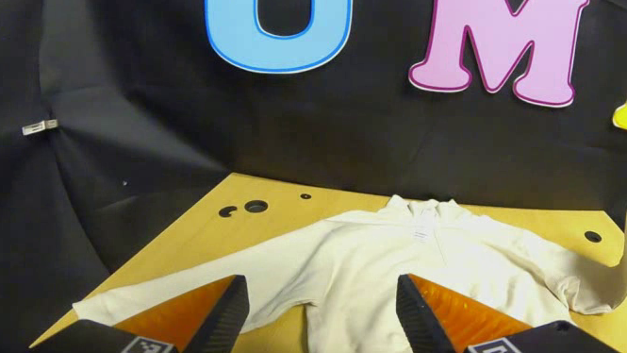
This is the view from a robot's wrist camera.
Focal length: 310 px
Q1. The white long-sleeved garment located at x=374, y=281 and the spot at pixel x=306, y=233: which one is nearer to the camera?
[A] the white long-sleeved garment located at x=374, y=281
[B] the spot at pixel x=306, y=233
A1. [A] the white long-sleeved garment located at x=374, y=281

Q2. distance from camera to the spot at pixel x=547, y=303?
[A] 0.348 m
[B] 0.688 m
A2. [A] 0.348 m

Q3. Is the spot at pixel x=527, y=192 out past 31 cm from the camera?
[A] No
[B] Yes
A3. [B] Yes

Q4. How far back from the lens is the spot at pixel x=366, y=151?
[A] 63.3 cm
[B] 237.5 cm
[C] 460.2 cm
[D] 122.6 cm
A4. [A] 63.3 cm

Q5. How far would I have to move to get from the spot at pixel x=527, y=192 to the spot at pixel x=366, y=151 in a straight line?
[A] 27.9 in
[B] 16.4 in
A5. [B] 16.4 in

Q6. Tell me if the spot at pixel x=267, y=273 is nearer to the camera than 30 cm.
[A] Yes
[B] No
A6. [B] No

